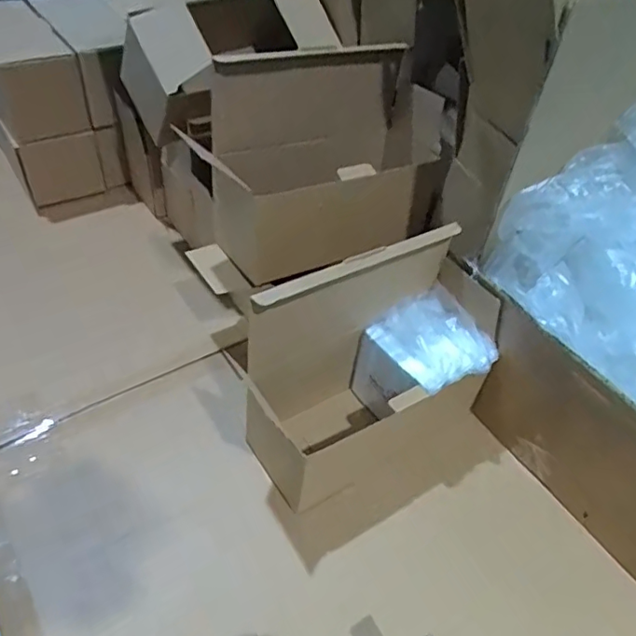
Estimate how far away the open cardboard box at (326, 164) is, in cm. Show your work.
Endpoints: (178, 133), (440, 133)
True size ≈ 26.7 cm
Size in pixels = 440 - 178 = 262 px
Focal length ≈ 550 px
Distance = focal length · true size / size in pixels = 550 · 26.7 / 262 = 56.0 cm
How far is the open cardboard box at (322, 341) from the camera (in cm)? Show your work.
Endpoints: (246, 409), (498, 320)
True size ≈ 23.9 cm
Size in pixels = √((498 - 246)² + (409 - 320)²) = 267 px
Distance = focal length · true size / size in pixels = 550 · 23.9 / 267 = 49.2 cm
